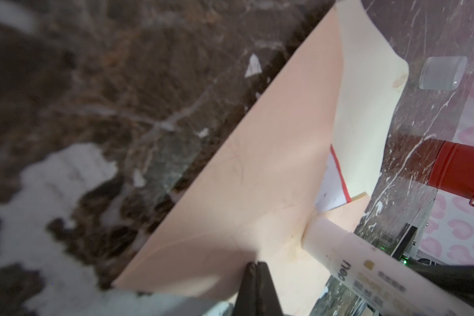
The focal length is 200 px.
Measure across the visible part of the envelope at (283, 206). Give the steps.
Real size ≈ 17.7 cm
Edges: (211, 298), (400, 58)
Size in pixels = √((400 - 211)² + (298 - 58)²) = 305 px
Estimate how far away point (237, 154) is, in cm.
7.0
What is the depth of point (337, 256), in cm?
10.5
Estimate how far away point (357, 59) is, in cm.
10.2
